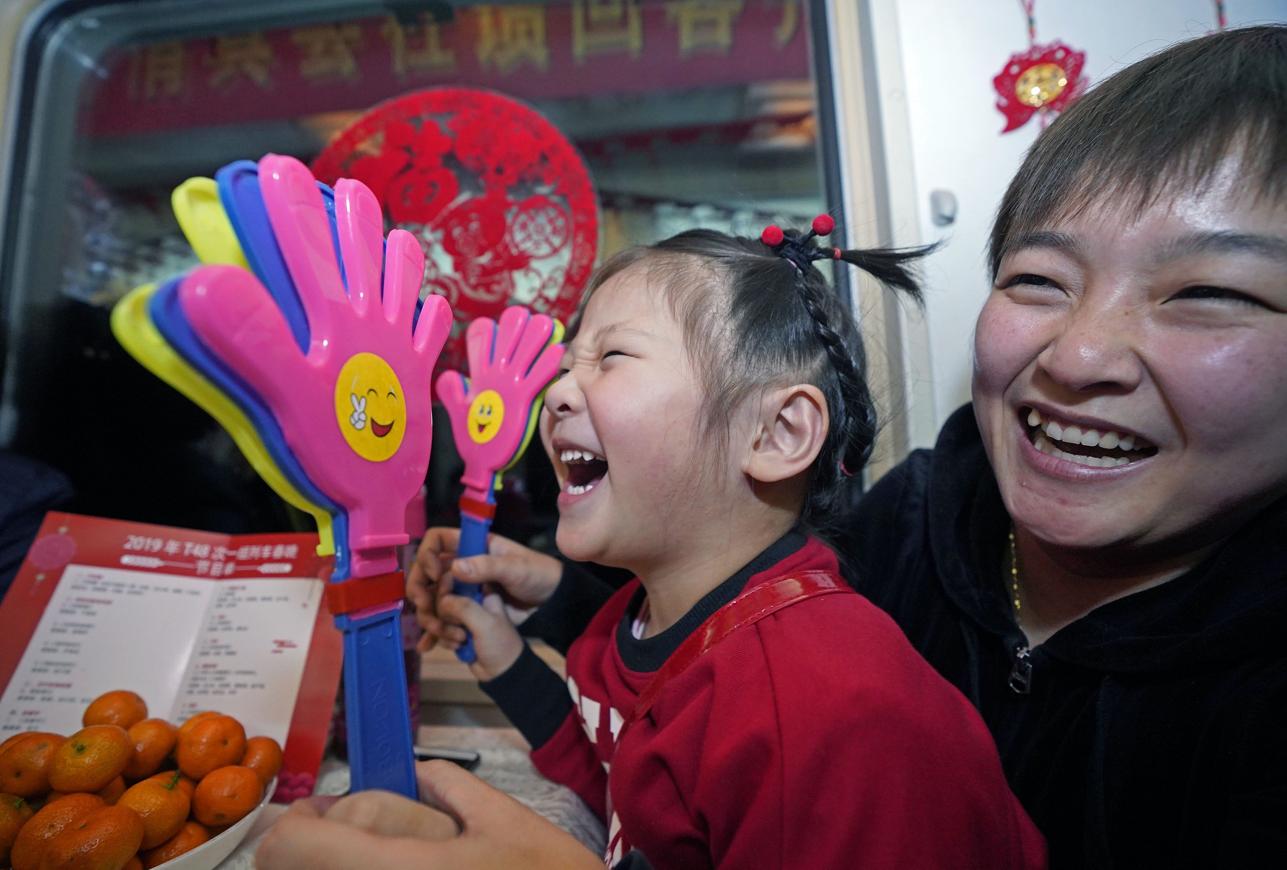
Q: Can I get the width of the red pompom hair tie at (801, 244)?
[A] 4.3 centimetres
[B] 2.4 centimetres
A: A
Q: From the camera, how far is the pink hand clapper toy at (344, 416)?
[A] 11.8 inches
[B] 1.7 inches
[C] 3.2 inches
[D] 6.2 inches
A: A
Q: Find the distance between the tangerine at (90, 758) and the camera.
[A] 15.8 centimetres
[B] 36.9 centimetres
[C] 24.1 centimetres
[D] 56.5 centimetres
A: B
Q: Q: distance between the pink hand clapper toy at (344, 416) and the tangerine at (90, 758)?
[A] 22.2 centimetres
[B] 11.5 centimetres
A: A
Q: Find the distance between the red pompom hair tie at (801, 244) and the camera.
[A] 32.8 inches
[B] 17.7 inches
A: B
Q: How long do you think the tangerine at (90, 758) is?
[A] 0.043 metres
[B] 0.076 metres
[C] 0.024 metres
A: A
